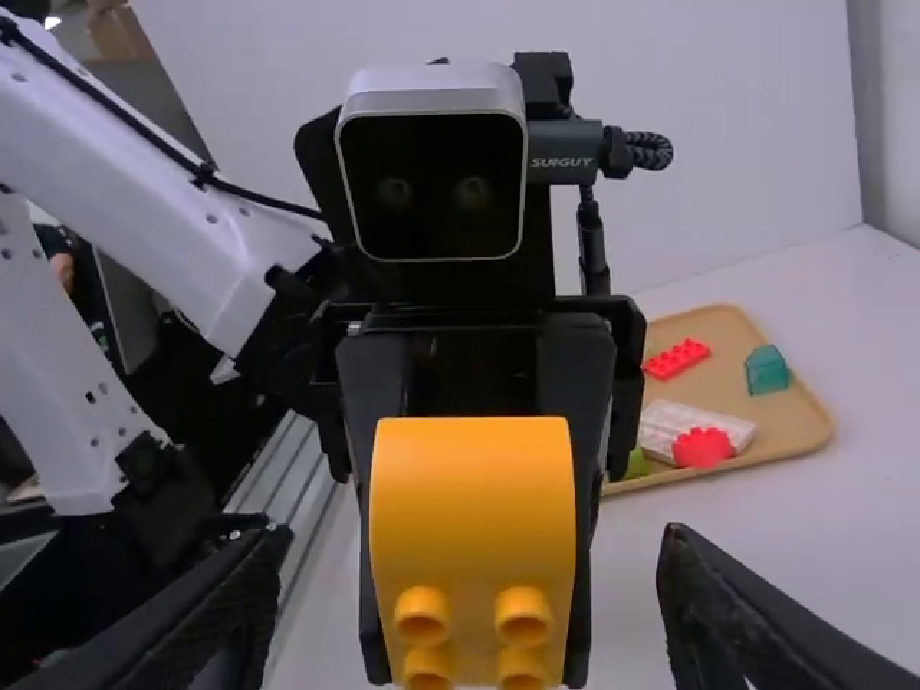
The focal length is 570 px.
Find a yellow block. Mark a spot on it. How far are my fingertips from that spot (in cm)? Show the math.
Where the fingertips would meet: pixel (465, 558), depth ≈ 9.5 cm
Yellow block: pixel (470, 492), depth ≈ 8.5 cm
Forward = object depth − fingertip depth = 8.5 − 9.5 = -1.0 cm
Right of the fingertips ≈ 0.1 cm
Down from the fingertips ≈ -1.4 cm
Distance = √(forward² + right² + down²) = √((-1.0)² + 0.1² + (-1.4)²) = 1.7 cm
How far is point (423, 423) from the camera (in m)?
0.095
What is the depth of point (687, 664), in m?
0.082
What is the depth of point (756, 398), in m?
0.508
